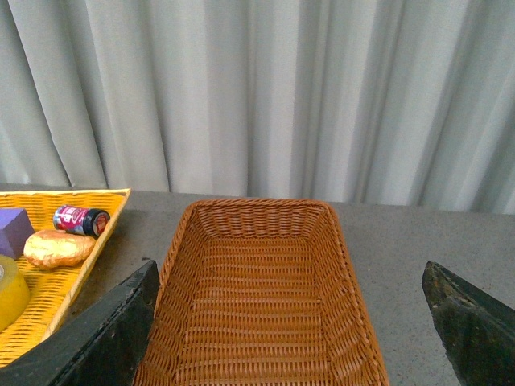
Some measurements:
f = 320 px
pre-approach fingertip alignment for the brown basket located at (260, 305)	Left by 0.6 cm and down by 26.6 cm
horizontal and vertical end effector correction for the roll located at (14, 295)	Left by 31.7 cm and down by 24.0 cm
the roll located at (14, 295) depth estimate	40.2 cm
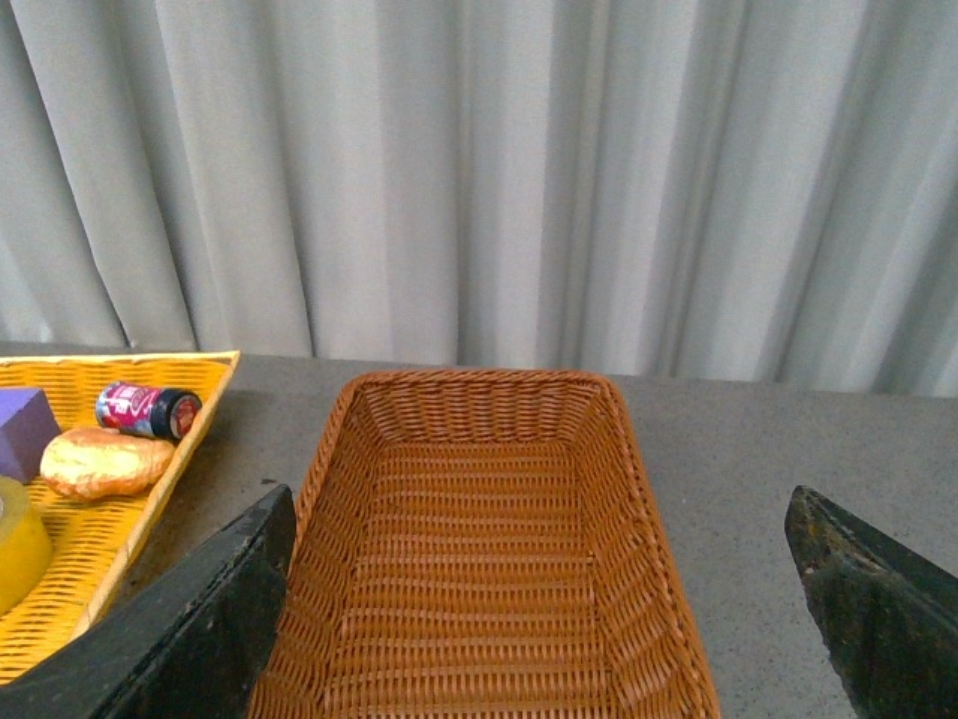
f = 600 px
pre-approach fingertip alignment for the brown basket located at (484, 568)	Left by 0.6 cm and down by 26.6 cm
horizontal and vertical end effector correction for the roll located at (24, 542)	Left by 31.8 cm and down by 23.5 cm
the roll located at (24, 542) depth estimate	40.1 cm
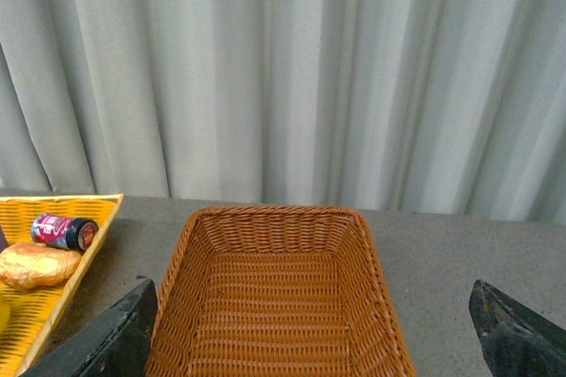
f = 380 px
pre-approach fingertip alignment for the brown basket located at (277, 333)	Left by 0.6 cm and down by 26.5 cm
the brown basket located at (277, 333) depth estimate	42.0 cm
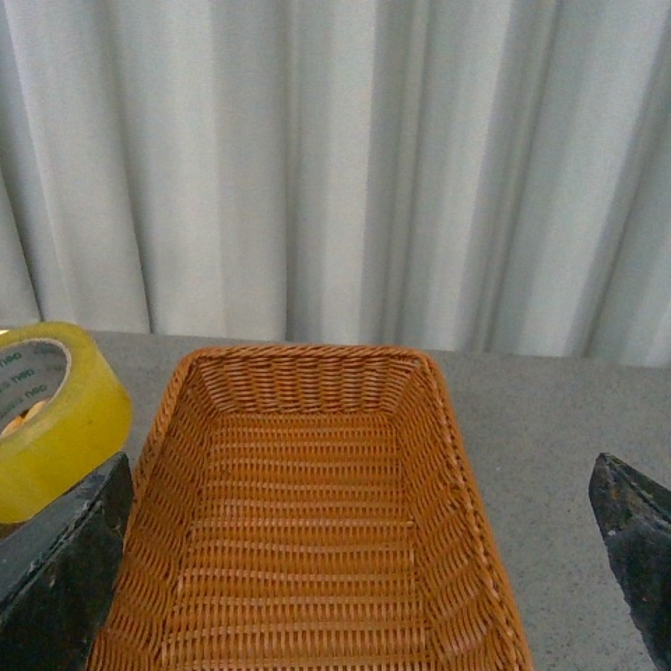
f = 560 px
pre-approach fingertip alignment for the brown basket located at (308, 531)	Left by 0.6 cm and down by 26.5 cm
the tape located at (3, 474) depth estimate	28.1 cm
